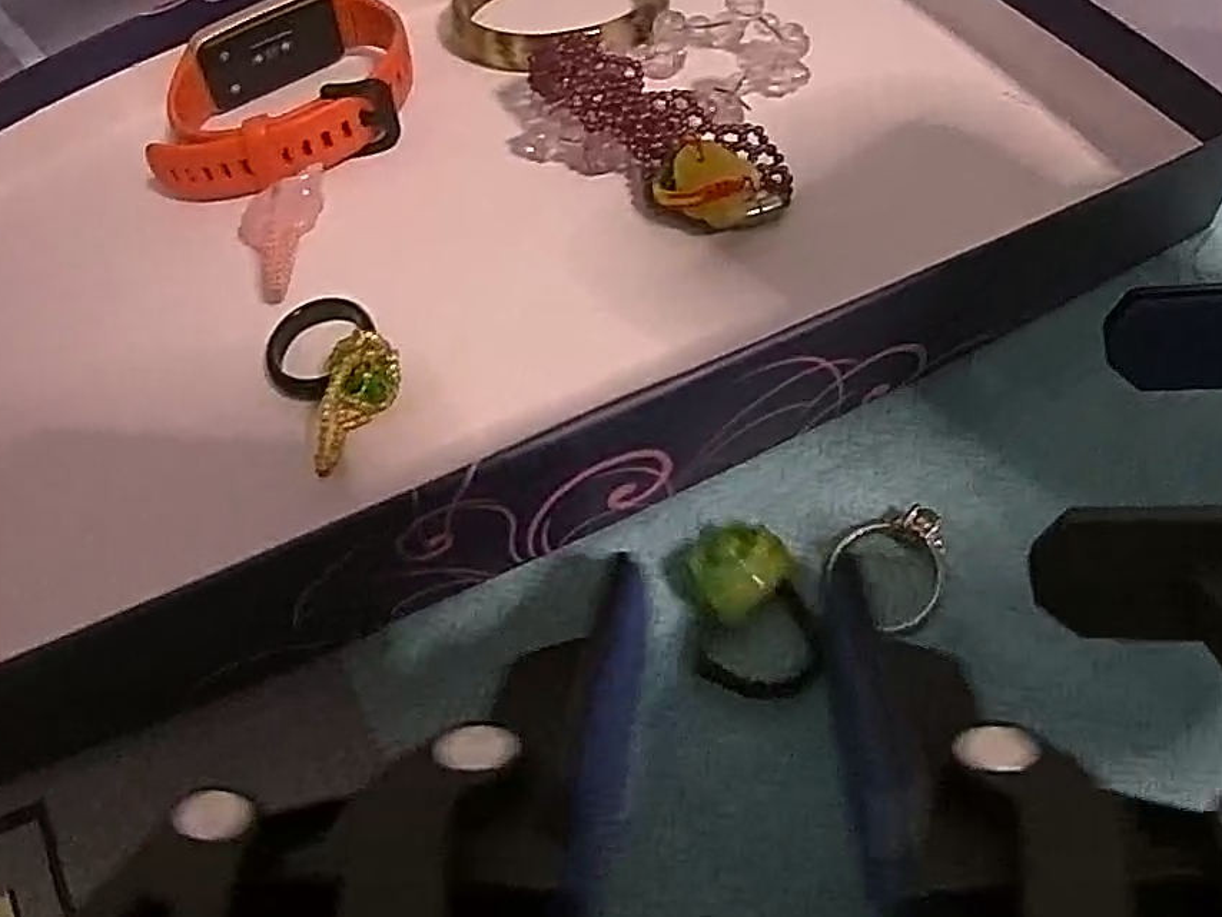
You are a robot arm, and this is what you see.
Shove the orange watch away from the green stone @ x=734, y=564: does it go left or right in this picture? Left
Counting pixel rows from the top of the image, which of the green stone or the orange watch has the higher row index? The green stone
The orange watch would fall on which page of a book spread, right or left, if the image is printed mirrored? Right
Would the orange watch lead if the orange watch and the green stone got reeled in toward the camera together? No
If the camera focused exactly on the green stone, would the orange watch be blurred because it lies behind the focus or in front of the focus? Behind the focus
